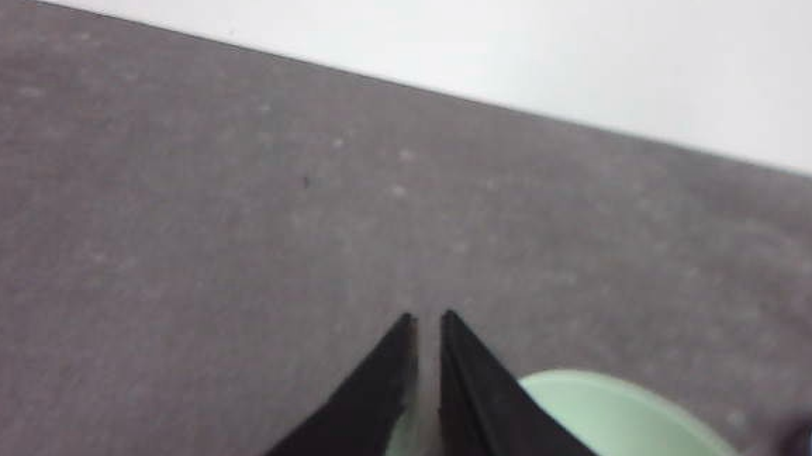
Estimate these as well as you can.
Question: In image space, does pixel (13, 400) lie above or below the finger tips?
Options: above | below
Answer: below

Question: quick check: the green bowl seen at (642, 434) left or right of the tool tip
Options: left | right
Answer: right

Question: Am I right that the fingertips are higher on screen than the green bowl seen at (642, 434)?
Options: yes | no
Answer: yes

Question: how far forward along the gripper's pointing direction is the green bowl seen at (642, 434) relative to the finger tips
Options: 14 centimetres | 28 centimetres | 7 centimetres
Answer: 14 centimetres

